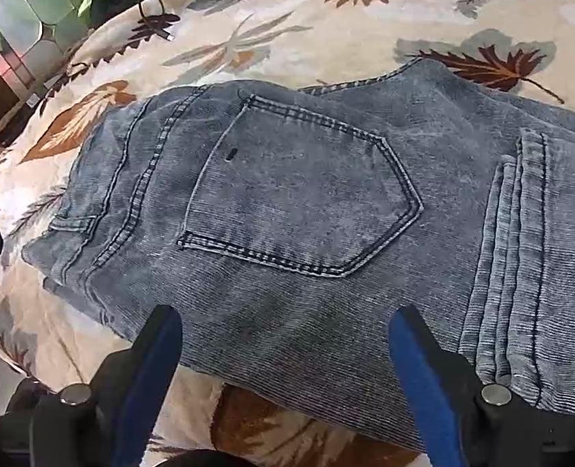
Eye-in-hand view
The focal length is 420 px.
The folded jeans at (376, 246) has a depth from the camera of 22.3 centimeters.
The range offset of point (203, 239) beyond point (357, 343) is 4.1 centimeters.
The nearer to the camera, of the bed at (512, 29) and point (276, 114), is point (276, 114).
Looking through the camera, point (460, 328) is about 19.1 centimeters away.
